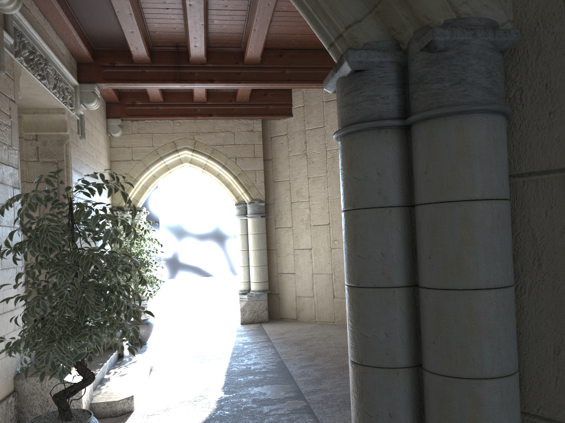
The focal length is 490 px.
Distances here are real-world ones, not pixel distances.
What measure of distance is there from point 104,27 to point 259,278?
12.3 feet

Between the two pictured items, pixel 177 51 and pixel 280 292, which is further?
pixel 280 292

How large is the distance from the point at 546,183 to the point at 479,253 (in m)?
0.29

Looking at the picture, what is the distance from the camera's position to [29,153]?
4667mm

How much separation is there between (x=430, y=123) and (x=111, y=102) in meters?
6.13

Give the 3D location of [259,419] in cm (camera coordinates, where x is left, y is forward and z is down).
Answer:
(15, 328, 124)

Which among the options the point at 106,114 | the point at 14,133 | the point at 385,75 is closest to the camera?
the point at 385,75

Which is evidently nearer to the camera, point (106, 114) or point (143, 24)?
point (143, 24)

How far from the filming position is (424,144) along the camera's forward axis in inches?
52.4

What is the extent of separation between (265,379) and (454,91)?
3404mm

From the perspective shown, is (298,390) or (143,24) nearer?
(298,390)

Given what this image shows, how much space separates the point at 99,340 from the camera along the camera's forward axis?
238cm

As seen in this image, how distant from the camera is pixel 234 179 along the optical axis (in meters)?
6.99

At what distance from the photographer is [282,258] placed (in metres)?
7.17

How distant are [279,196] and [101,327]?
4.83m

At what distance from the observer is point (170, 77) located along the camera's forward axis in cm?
530

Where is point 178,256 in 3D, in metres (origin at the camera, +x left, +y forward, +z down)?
(1.85, 8.69, 0.39)

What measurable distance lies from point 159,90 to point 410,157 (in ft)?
17.8

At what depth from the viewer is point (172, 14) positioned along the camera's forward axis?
4.53 m

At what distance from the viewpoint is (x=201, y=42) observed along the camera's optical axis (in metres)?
4.77

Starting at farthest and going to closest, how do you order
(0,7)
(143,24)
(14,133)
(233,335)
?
(233,335), (143,24), (14,133), (0,7)

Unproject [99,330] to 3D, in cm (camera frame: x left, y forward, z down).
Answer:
(95, 254, 50)

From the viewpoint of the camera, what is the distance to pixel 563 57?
1.29 meters
